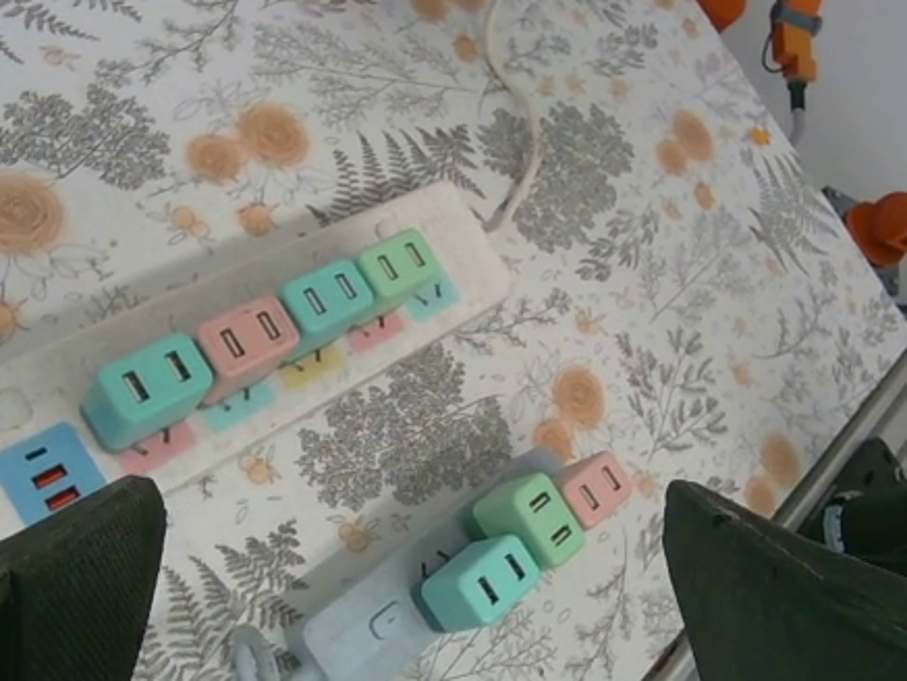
Which object lies further away from the lens, the white power strip at (30,395) or the pink plug at (592,484)? Answer: That's the pink plug.
What's the overall length of the teal plug at (490,576), in centimeters? Answer: Looks like 5.6 cm.
gripper aperture needed for the teal plug at (490,576), in centimeters? Answer: Somewhere near 3.2 cm.
How far from the camera would you say the teal plug at (490,576) is, in centimeters? Answer: 34.9 cm, roughly.
Distance from the pink plug at (592,484) to the white power strip at (30,395), in centimeters? Answer: roughly 25.0 cm
